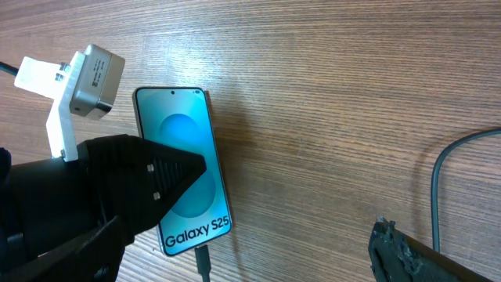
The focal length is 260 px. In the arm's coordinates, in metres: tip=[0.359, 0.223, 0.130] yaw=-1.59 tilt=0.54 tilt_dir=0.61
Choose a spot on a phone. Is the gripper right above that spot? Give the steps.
Phone: at (173, 117)
Going straight down, the gripper lands at: (301, 180)
Offset right in the image ~ -0.102 m
Offset up in the image ~ 0.055 m
Image right, in the arm's axes = (cos(yaw), sin(yaw)) = (cos(-1.59), sin(-1.59)) = (-0.019, -1.000)
Image up, in the arm's axes = (-sin(yaw), cos(yaw)) = (1.000, -0.019)
Move = offset right * image right + offset up * image up = -0.102 * (-0.019, -1.000) + 0.055 * (1.000, -0.019) = (0.057, 0.101) m
Goal = tip + move = (0.359, 0.223) + (0.057, 0.101) = (0.416, 0.324) m
Length of the move = sqrt(0.057**2 + 0.101**2) = 0.116 m
Lined up (within 0.02 m)? 0.116 >= 0.02, so no
